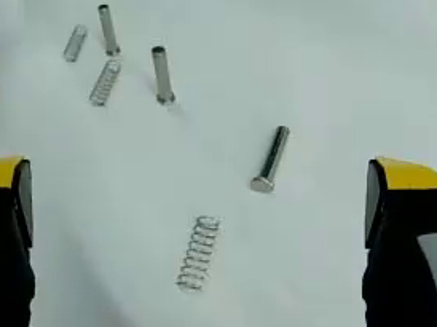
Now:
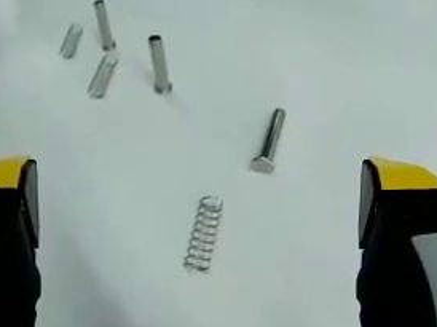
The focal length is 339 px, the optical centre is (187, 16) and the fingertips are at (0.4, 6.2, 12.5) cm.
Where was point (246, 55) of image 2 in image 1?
[251, 65]
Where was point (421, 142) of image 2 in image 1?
[425, 160]
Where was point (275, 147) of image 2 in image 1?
[275, 167]
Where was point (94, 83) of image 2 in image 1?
[96, 90]
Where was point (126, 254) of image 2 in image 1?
[123, 268]
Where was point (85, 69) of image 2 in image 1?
[88, 74]
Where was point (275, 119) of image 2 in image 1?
[278, 137]
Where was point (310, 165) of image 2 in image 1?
[310, 184]
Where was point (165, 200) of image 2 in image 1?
[163, 216]
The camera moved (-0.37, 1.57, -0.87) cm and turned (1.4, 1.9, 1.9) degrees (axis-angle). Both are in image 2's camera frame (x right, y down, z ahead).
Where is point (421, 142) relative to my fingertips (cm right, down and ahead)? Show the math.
In image 1: (425, 160)
Lens distortion: too large to triangulate
Depth by eye ≈ 21.8 cm
Right of the camera ≈ 19.5 cm
Down from the camera ≈ 10.5 cm
From the fingertips = (right, down, depth) - fingertips = (19.5, 10.5, 21.8) - (0.4, 6.2, 12.5) = (19.1, 4.3, 9.3) cm
Would the fingertips close on that exact spot? no
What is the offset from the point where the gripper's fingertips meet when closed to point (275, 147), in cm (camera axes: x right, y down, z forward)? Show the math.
In image 1: (275, 167)
Lens distortion: too large to triangulate
Depth by eye ≈ 23.7 cm
Right of the camera ≈ 6.6 cm
Down from the camera ≈ 9.9 cm
From the fingertips = (right, down, depth) - fingertips = (6.6, 9.9, 23.7) - (0.4, 6.2, 12.5) = (6.2, 3.7, 11.2) cm
Would the fingertips close on that exact spot? no
